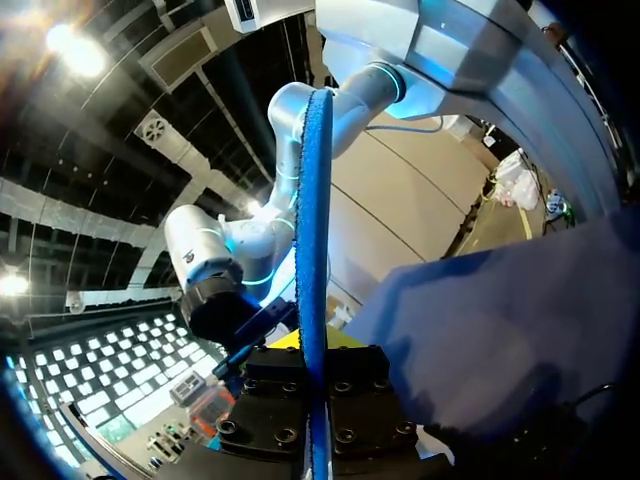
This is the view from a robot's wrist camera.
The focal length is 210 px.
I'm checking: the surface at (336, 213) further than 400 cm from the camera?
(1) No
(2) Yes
1
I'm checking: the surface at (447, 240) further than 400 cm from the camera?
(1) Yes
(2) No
2
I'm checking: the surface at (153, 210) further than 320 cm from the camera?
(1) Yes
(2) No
1
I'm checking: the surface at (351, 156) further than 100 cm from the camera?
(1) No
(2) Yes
2
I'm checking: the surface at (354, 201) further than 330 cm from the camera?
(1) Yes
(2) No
2
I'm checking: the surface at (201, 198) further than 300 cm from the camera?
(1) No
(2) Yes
2
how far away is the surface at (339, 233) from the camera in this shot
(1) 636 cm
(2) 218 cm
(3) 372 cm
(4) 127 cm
2
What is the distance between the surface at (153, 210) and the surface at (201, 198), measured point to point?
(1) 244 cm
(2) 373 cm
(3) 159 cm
3
